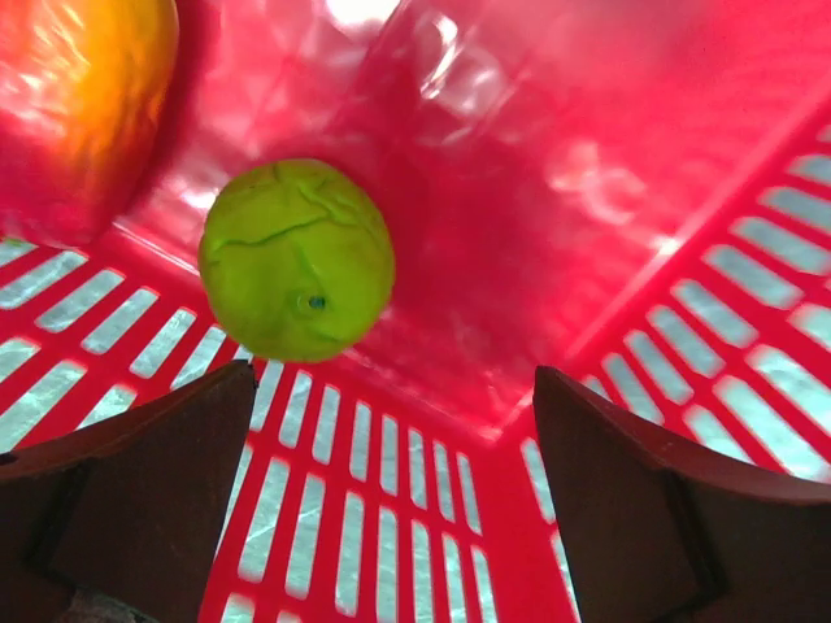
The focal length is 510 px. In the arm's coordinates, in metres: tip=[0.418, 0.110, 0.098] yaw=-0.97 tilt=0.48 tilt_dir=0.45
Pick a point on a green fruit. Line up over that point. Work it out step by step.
Green fruit: pixel (295, 249)
Spot straight below the gripper: (387, 283)
Gap right in the image ≈ -0.029 m
Gap up in the image ≈ 0.032 m
Image right, in the arm's axes = (cos(yaw), sin(yaw)) = (cos(-0.97), sin(-0.97)) = (0.565, -0.825)
Image up, in the arm's axes = (-sin(yaw), cos(yaw)) = (0.825, 0.565)
Move = gap right · image right + gap up · image up = -0.029 · (0.565, -0.825) + 0.032 · (0.825, 0.565) = (0.010, 0.042) m
Goal = tip + move = (0.418, 0.110) + (0.010, 0.042) = (0.428, 0.152) m
Distance to move = √(0.010² + 0.042²) = 0.043 m
Already lined up (within 0.02 m)? 0.043 ≥ 0.02, so no
